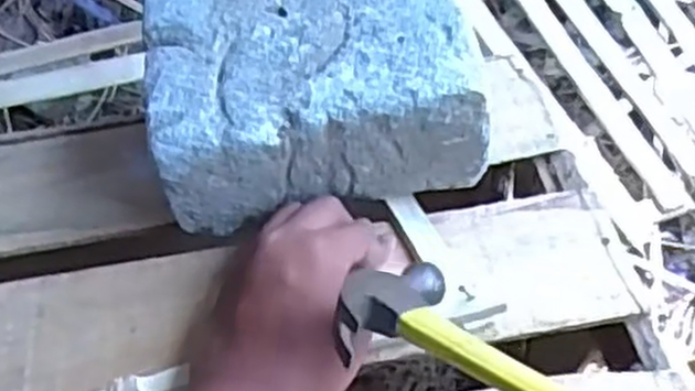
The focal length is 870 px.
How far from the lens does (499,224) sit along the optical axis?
1.770 feet

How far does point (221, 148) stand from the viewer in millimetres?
472

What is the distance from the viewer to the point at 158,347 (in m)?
0.51

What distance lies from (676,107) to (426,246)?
1.802ft

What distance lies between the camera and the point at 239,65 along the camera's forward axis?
1.631 ft

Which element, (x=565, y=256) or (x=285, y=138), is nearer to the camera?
(x=285, y=138)

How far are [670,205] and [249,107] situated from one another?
562 millimetres

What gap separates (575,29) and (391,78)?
59.2cm

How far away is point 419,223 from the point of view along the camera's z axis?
0.54 metres

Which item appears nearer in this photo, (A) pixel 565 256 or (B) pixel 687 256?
(A) pixel 565 256

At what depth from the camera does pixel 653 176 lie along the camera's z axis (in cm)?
91.0

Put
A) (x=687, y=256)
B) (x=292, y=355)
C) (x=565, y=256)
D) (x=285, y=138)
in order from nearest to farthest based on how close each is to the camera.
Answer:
(x=292, y=355) → (x=285, y=138) → (x=565, y=256) → (x=687, y=256)

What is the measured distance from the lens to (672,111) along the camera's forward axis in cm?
96.2

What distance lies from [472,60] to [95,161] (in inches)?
10.37

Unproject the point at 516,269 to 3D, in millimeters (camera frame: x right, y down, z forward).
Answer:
(101, 44, 522)

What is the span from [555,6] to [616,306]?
1.932 feet

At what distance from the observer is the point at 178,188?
0.49m

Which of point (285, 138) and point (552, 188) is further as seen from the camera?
point (552, 188)

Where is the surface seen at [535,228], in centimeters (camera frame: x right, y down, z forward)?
(11.5, 2.0, 53.7)

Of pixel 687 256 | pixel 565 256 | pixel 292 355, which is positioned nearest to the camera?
pixel 292 355

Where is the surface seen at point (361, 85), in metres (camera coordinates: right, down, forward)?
(0.008, -0.061, 0.476)

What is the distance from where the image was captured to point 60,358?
0.50 meters

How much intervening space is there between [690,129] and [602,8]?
17.3 centimetres
